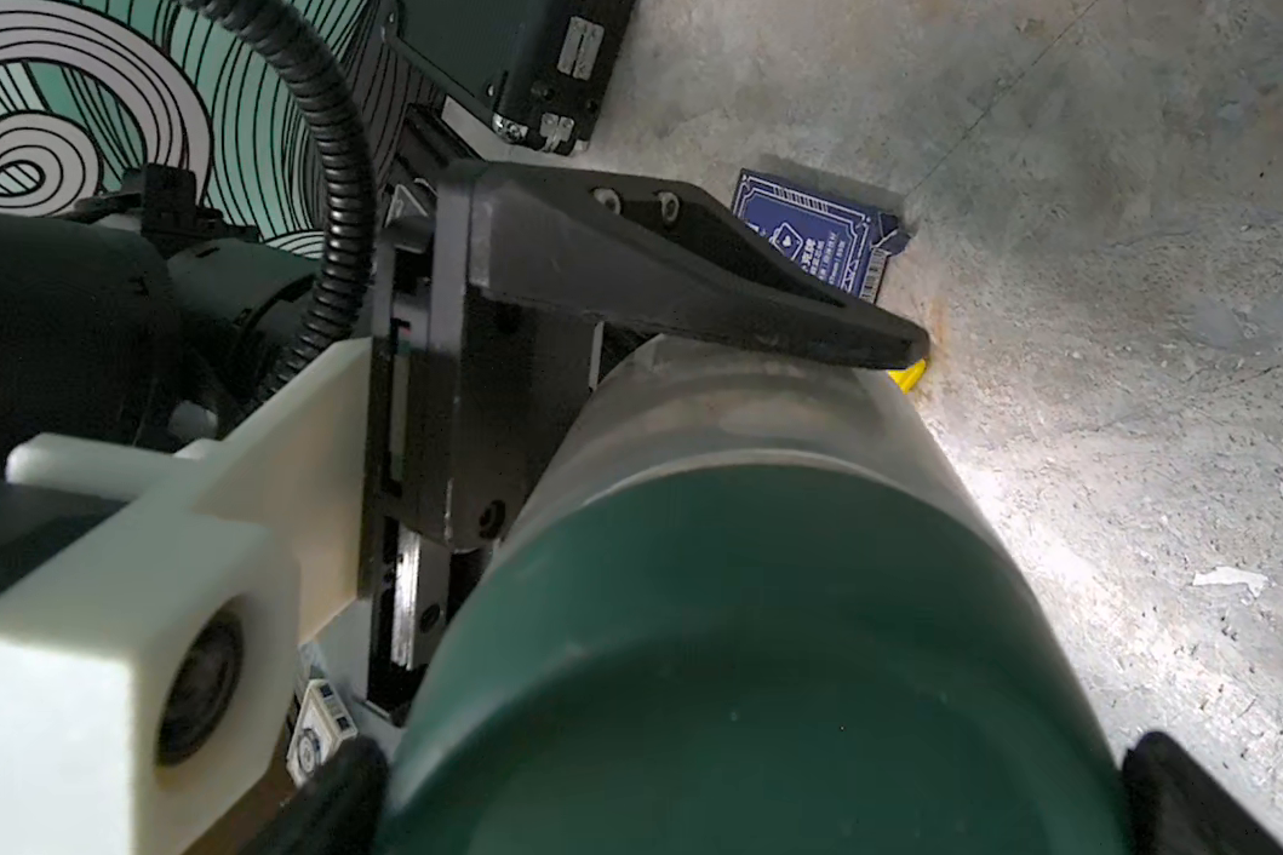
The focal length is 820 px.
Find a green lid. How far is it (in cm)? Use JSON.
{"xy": [757, 812], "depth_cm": 7.9}
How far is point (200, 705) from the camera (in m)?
0.100
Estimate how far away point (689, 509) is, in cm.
8.7
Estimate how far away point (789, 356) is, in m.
0.139
